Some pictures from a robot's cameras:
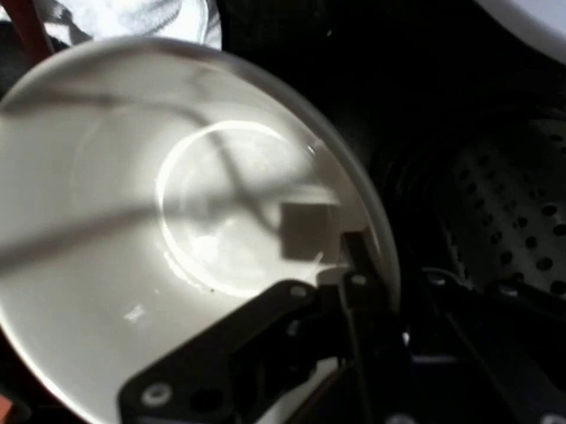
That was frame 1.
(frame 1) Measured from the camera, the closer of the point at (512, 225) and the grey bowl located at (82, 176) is the grey bowl located at (82, 176).
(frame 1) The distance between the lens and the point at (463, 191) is 29.5 cm.
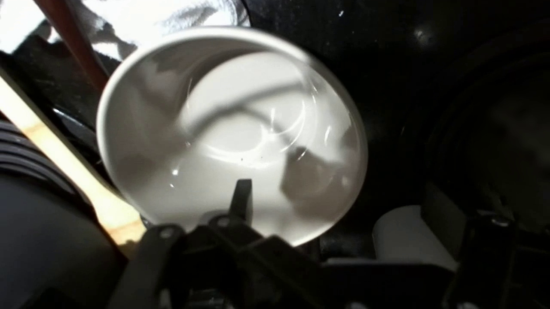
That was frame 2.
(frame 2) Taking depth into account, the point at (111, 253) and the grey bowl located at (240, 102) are 20.1 cm apart.
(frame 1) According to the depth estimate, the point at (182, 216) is 21.1 cm from the camera.
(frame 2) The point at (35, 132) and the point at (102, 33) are 11.5 cm apart.
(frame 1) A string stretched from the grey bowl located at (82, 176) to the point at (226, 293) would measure 8.9 cm.
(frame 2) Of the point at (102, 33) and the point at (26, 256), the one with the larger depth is the point at (26, 256).
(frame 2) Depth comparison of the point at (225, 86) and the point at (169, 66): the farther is the point at (225, 86).
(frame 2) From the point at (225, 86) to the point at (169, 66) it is 4.6 cm.
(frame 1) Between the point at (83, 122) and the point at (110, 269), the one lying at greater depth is the point at (110, 269).
